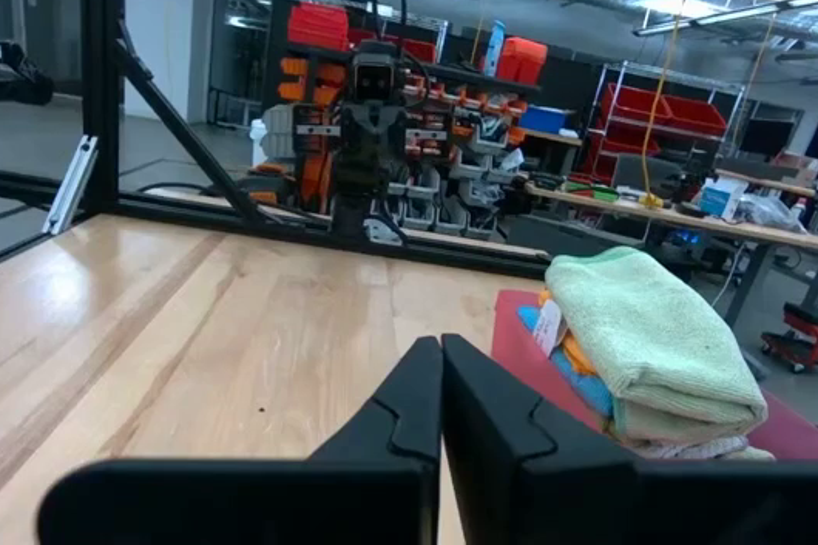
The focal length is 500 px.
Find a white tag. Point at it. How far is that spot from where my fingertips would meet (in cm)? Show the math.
Where the fingertips would meet: pixel (436, 355), depth ≈ 10.9 cm
White tag: pixel (548, 331), depth ≈ 40.8 cm
Forward = object depth - fingertip depth = 40.8 - 10.9 = 29.9 cm
Right of the fingertips ≈ 12.1 cm
Down from the fingertips ≈ 3.1 cm
Total distance = sqrt(forward^2 + right^2 + down^2) = sqrt(29.9^2 + 12.1^2 + 3.1^2) = 32.4 cm
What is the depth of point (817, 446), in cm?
34.6
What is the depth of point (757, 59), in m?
4.440
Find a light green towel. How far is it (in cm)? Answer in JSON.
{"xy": [655, 337], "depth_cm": 32.8}
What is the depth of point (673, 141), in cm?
419.7
